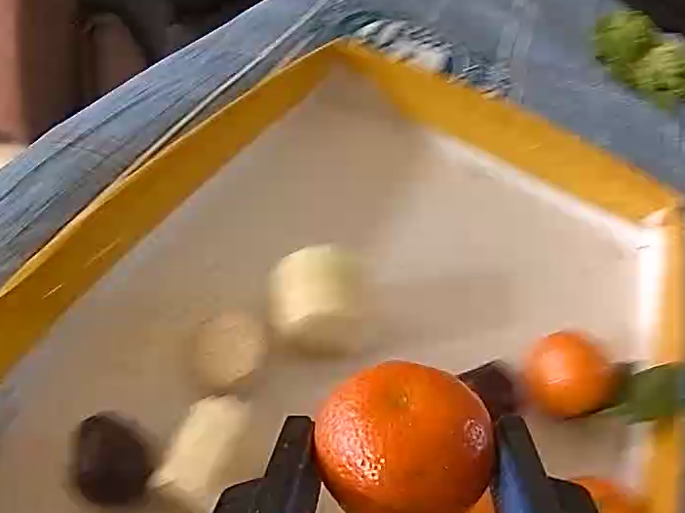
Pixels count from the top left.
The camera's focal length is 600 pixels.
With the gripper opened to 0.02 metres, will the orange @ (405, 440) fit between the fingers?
no
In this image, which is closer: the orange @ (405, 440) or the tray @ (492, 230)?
the orange
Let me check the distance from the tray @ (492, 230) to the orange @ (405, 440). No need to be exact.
23 centimetres
